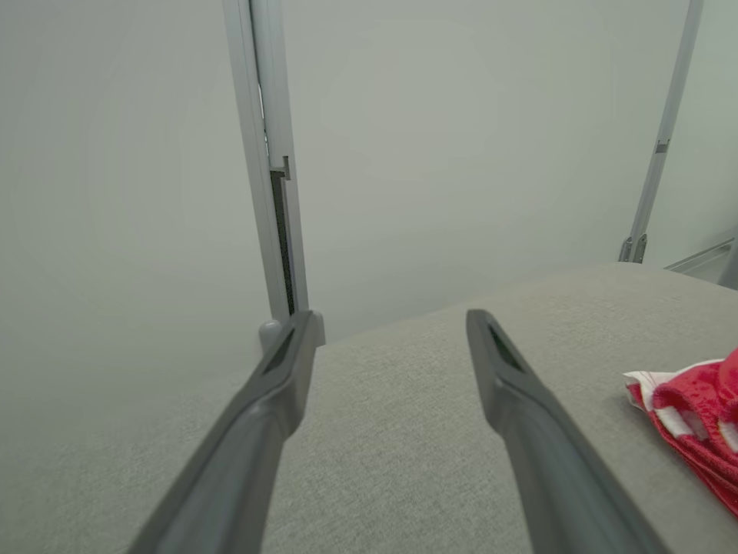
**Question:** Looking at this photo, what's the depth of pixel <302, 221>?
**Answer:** 626 mm

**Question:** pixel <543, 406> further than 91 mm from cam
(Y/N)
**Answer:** N

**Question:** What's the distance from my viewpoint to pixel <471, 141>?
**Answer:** 711 mm

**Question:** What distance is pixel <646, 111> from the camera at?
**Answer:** 904 mm

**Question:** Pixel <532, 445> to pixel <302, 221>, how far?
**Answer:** 588 mm

